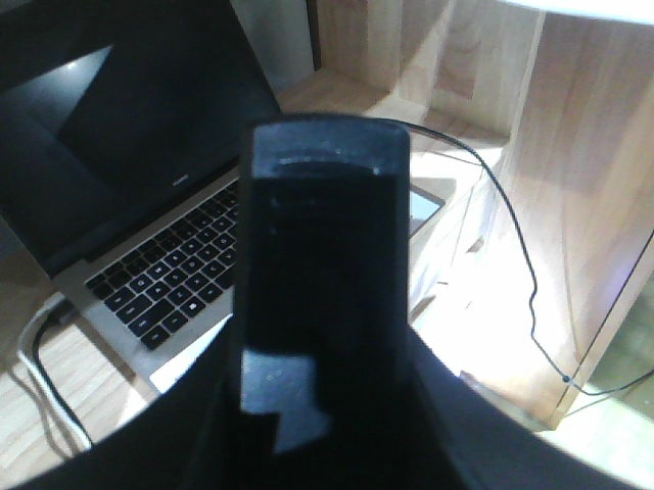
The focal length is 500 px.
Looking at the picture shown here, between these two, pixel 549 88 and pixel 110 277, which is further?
pixel 549 88

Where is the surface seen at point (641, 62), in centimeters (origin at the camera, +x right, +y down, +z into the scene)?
(31.1, -15.1, 48.4)

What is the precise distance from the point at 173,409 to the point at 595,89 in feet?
1.86

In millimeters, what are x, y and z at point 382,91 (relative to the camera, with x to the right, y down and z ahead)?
(90, -173, 673)

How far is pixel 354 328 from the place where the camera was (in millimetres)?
90

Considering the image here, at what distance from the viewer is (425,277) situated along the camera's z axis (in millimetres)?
563

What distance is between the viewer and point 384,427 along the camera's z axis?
0.09 meters

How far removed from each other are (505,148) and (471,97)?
0.232 feet

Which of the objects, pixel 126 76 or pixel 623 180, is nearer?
pixel 126 76

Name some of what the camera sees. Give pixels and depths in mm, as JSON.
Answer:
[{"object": "stapler", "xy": [322, 226], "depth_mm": 90}]

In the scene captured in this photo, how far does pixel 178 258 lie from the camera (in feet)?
1.55

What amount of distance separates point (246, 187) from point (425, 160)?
19.52 inches

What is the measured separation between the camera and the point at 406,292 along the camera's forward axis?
9.3 cm

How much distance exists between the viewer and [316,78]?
0.71 m

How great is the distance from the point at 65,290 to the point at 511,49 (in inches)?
19.37

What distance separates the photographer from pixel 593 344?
83.4 centimetres

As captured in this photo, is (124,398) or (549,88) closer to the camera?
(124,398)

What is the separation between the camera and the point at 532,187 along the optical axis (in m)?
0.65
